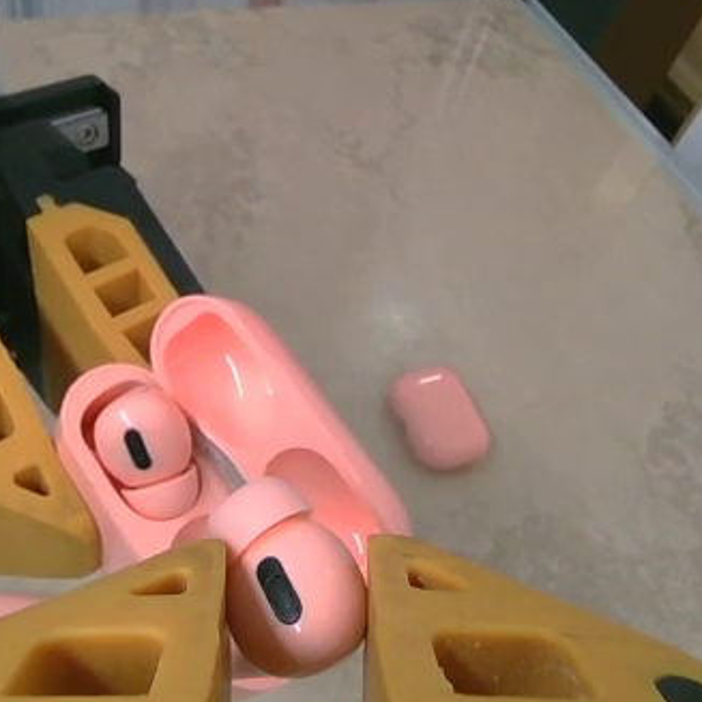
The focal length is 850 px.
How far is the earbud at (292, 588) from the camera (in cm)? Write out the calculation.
Real span ≈ 2.1 cm
Endpoints: (265, 479), (313, 672)
Span in the image = √((313 − 265)² + (672 − 479)²) = 199 px
Distance from the camera = focal length × real span ÷ span in the image = 850 × 2.1 ÷ 199 = 9.0 cm
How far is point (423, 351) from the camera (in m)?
0.524
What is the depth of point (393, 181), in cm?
62.3
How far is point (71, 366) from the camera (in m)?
0.179
